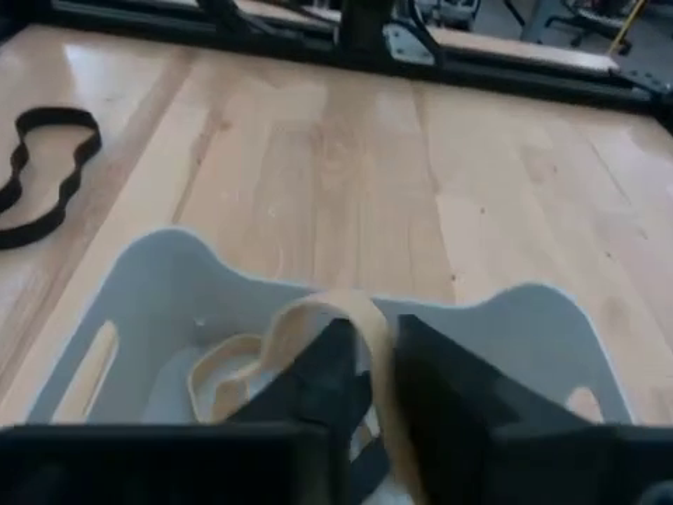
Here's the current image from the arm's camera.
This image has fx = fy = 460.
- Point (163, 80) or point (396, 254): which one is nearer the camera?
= point (396, 254)
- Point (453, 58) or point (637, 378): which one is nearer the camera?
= point (637, 378)
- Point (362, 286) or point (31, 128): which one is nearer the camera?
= point (362, 286)
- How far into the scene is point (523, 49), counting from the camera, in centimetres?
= 61.4
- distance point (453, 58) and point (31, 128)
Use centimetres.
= 43.6
